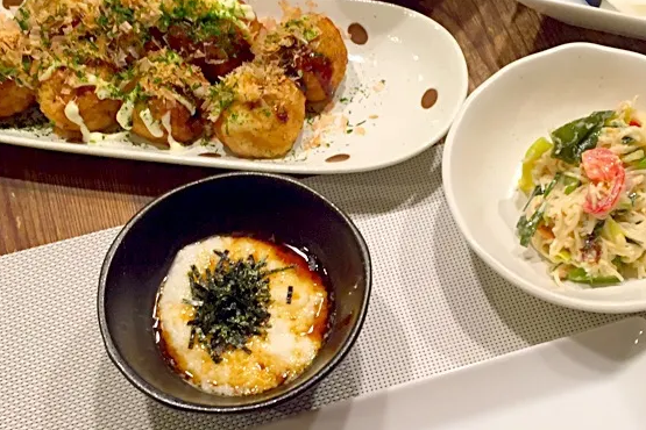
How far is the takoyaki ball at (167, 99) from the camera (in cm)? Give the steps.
Edge pixels: (167, 50), (167, 146)
Physical span ≈ 4.9 cm
Apparent span = 146 - 50 = 96 px
Focal length ≈ 940 px
Depth = focal length · physical span / apparent span = 940 · 4.9 / 96 = 48.0 cm
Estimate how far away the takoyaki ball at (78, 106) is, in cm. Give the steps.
Edge pixels: (37, 102), (121, 102)
Physical span ≈ 4.3 cm
Apparent span = 121 - 37 = 84 px
Depth = focal length · physical span / apparent span = 940 · 4.3 / 84 = 48.1 cm
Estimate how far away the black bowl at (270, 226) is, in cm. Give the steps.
Edge pixels: (97, 294), (370, 294)
Physical span ≈ 12.1 cm
Apparent span = 370 - 97 = 273 px
Depth = focal length · physical span / apparent span = 940 · 12.1 / 273 = 41.7 cm
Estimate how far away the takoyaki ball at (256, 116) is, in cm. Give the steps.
Edge pixels: (208, 108), (306, 108)
Physical span ≈ 5.0 cm
Apparent span = 306 - 208 = 98 px
Depth = focal length · physical span / apparent span = 940 · 5.0 / 98 = 48.0 cm
